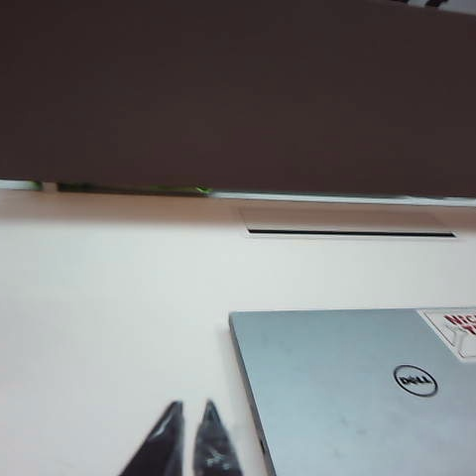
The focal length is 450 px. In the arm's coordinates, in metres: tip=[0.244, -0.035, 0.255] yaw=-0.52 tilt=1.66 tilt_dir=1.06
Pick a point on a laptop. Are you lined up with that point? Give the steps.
Laptop: pixel (364, 392)
Going straight down, the gripper lands: below the image
Gap right in the image ~ 0.142 m
Gap up in the image ~ 0.254 m
Image right, in the arm's axes = (cos(yaw), sin(yaw)) = (cos(-0.52), sin(-0.52)) = (0.868, -0.497)
Image up, in the arm's axes = (-sin(yaw), cos(yaw)) = (0.497, 0.868)
Move = gap right * image right + gap up * image up = 0.142 * (0.868, -0.497) + 0.254 * (0.497, 0.868) = (0.249, 0.150) m
Target = tip + move = (0.244, -0.035) + (0.249, 0.150) = (0.493, 0.115) m
Distance to move = sqrt(0.249**2 + 0.150**2) = 0.291 m
Lined up (within 0.02 m)? 0.291 >= 0.02, so no
